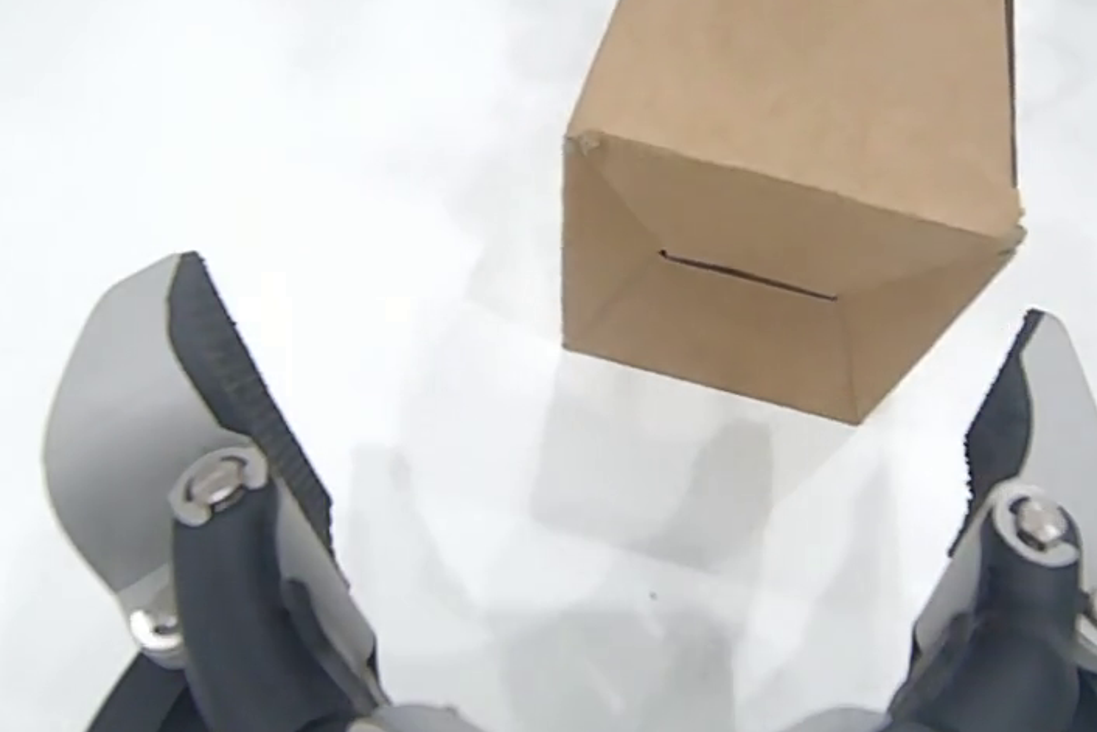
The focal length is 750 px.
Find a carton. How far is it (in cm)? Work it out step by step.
Position in the image: (787, 160)
Edge pixels: (573, 108), (1021, 226)
Span in pixels = sqrt((1021 - 573)**2 + (226 - 108)**2) = 463 px
Real span ~ 8.0 cm
Depth = focal length * real span / span in pixels = 750 * 8.0 / 463 = 13.0 cm
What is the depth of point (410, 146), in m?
0.23
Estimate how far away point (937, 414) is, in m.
0.20
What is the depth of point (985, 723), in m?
0.07
